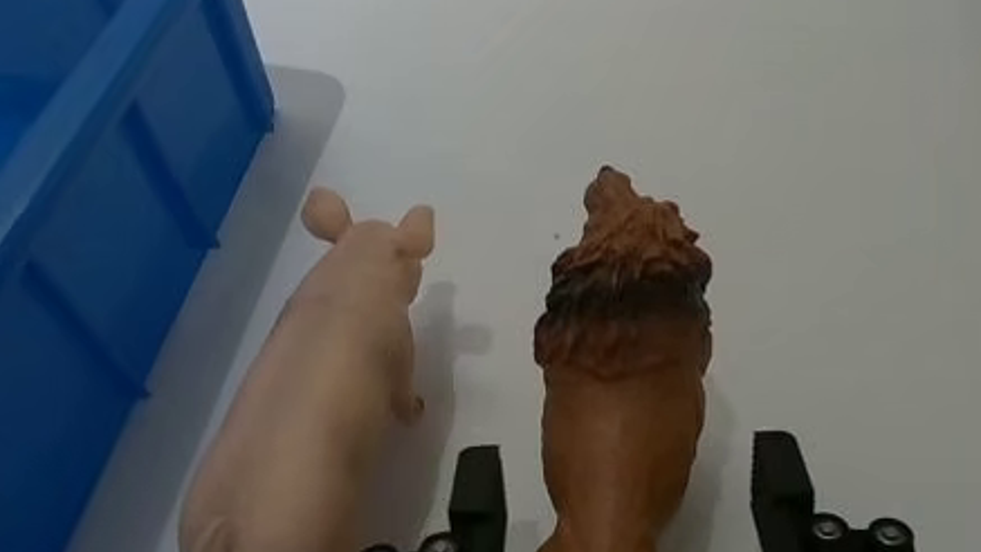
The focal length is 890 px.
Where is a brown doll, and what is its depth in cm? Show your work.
Position in the image: (622, 328)
Edges: (543, 410), (702, 411)
Apparent size = √((702 - 543)² + (411 - 410)²) = 159 px
Real size ≈ 2.9 cm
Depth = focal length · real size / apparent size = 890 · 2.9 / 159 = 16.2 cm
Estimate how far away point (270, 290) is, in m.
0.234
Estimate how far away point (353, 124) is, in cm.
27.4
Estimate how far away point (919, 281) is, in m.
0.238
